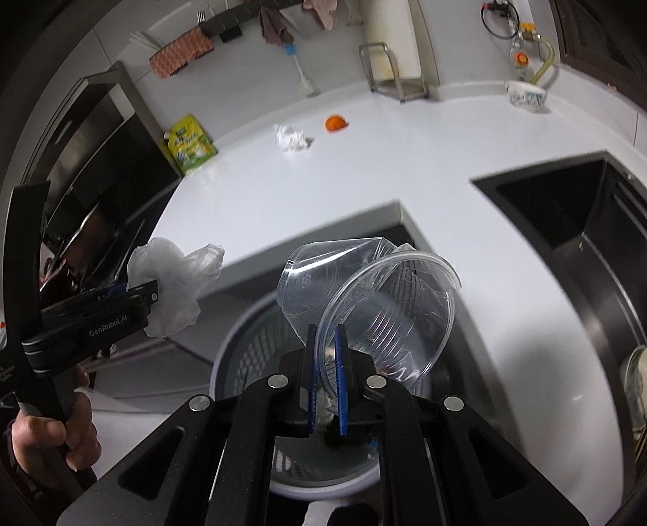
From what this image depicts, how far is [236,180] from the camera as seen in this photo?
0.46m

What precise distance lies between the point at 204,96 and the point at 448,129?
68.6cm

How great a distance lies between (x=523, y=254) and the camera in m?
0.17

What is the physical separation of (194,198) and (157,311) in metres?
0.43

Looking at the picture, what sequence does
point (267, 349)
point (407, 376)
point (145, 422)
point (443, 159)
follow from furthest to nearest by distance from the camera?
point (145, 422) > point (267, 349) > point (443, 159) > point (407, 376)

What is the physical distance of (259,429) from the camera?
5.5cm

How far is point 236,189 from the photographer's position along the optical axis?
0.43 m

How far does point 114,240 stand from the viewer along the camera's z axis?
0.46 metres

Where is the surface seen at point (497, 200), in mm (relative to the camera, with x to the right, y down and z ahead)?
(193, -85, 221)

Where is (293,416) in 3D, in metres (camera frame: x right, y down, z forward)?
(-0.009, 0.042, 0.065)

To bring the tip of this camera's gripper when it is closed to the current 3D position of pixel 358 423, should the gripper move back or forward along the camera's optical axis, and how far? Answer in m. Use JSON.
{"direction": "back", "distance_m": 0.066}

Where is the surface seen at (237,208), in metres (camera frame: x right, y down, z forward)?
(-0.141, -0.109, 0.377)

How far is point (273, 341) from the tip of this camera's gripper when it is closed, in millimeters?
264

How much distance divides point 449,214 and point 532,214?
102 mm

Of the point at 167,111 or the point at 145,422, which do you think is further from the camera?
the point at 145,422

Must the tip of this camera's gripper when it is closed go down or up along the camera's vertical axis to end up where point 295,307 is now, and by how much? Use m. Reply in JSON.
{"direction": "up", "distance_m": 0.020}

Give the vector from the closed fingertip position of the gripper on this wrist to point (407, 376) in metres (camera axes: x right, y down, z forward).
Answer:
(0.046, 0.021, 0.001)

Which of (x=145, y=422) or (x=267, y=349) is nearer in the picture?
(x=267, y=349)

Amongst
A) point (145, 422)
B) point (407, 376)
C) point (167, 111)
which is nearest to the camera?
point (407, 376)

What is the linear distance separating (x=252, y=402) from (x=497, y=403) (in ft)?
0.58

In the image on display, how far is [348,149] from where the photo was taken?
1.262ft

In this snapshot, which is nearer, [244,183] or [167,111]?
[244,183]

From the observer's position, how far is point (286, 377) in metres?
0.08

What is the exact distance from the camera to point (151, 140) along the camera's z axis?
0.54 metres

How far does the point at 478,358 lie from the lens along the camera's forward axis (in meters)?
0.17

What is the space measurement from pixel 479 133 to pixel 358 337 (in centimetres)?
40.6

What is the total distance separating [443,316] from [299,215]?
0.732 ft
